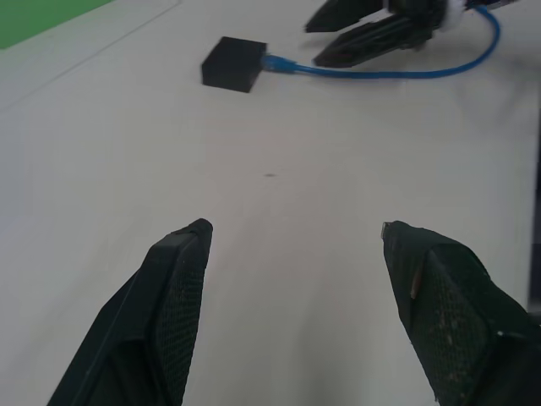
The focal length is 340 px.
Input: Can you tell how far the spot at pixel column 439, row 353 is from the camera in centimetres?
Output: 6.9cm or so.
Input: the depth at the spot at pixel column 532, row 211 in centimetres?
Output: 21.9cm.
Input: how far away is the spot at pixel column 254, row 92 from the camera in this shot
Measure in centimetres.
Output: Roughly 28.0cm from the viewpoint.
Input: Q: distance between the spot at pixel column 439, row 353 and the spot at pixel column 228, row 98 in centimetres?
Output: ~24.8cm
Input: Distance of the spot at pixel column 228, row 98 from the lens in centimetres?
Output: Estimated at 27.5cm.
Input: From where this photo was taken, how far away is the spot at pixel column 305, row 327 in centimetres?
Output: Roughly 14.4cm from the viewpoint.
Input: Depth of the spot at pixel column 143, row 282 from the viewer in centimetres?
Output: Close to 6.8cm.
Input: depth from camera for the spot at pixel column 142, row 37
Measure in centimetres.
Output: Approximately 33.3cm.
